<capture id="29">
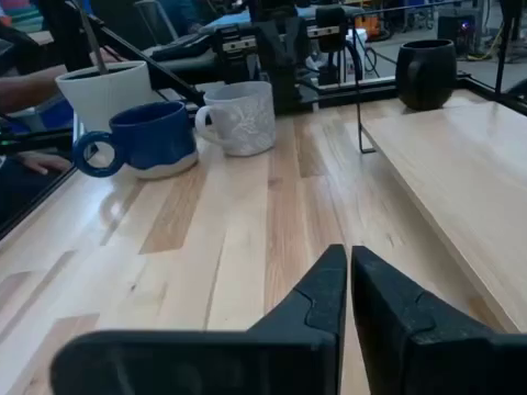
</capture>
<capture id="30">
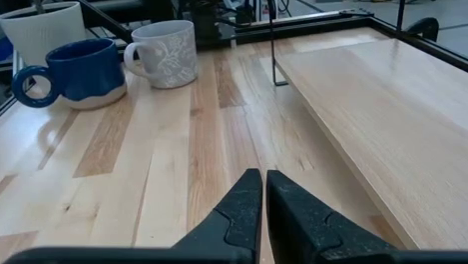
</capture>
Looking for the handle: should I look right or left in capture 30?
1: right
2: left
2
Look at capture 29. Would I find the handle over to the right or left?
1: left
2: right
1
